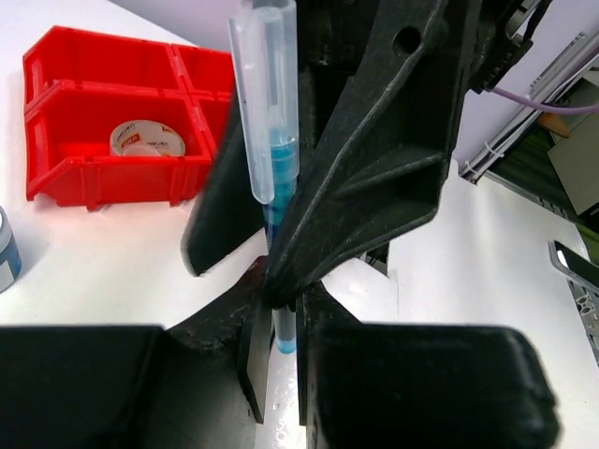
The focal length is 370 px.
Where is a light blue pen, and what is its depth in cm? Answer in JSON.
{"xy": [263, 28], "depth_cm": 8.3}
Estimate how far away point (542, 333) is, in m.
0.56
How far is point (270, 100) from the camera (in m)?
0.09
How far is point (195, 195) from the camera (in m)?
0.47
